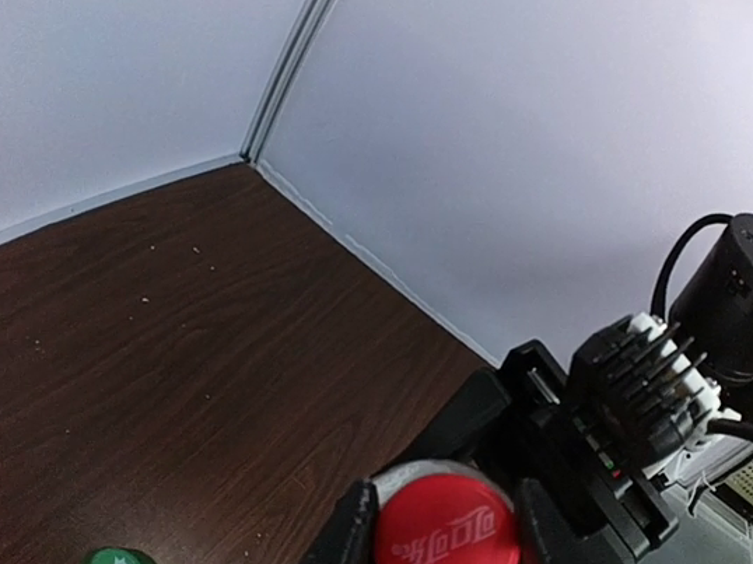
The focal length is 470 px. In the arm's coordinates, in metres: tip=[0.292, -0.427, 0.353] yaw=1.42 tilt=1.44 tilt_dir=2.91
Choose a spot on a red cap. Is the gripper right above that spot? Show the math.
Red cap: pixel (447, 525)
Spot straight below the gripper: below the image
Error right in the image ~ -0.005 m
Error up in the image ~ -0.010 m, after correcting for the viewing angle (in raw pixels, the point is above the landing spot)
Image right, in the arm's axes = (cos(yaw), sin(yaw)) = (cos(1.42), sin(1.42)) = (0.150, 0.989)
Image up, in the arm's axes = (-sin(yaw), cos(yaw)) = (-0.989, 0.150)
Move = error right * image right + error up * image up = -0.005 * (0.150, 0.989) + (-0.010) * (-0.989, 0.150) = (0.009, -0.006) m
New position = tip + move = (0.292, -0.427) + (0.009, -0.006) = (0.301, -0.433) m
Length of the move = sqrt(0.009**2 + (-0.006)**2) = 0.011 m
Lined up (within 0.02 m)? 0.011 < 0.02, so yes
